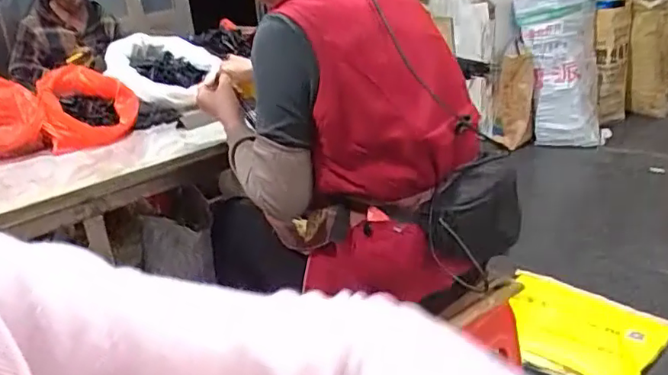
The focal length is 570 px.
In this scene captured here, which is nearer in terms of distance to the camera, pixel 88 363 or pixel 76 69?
pixel 88 363

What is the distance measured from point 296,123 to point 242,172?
0.180 m

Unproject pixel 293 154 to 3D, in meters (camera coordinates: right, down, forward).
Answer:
(-0.061, -0.051, 0.872)

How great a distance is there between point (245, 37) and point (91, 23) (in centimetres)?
75.0

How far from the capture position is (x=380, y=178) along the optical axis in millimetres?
860

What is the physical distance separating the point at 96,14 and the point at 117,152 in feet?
4.518

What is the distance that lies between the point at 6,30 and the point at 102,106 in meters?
1.318

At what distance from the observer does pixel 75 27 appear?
2123 millimetres

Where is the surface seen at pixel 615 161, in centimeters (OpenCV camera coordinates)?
(132.1, -12.4, 268.7)

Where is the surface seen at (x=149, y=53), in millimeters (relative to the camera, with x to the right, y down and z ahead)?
(-494, -357, 1526)

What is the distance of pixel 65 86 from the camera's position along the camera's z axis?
135.5cm

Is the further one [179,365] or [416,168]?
[416,168]

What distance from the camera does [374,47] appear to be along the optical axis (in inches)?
32.54

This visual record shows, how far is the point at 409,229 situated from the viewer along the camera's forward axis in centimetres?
87.0

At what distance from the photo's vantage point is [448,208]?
86.6 cm

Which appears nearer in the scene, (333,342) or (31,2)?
(333,342)

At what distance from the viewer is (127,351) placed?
0.699 ft

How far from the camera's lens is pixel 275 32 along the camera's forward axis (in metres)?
0.830

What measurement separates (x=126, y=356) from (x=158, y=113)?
1.188 metres

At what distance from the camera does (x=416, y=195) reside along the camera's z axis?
0.864 m

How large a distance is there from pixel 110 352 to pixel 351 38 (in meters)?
0.697

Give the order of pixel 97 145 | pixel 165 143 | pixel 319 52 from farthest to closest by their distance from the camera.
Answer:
pixel 165 143 → pixel 97 145 → pixel 319 52

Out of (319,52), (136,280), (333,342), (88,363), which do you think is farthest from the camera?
(319,52)
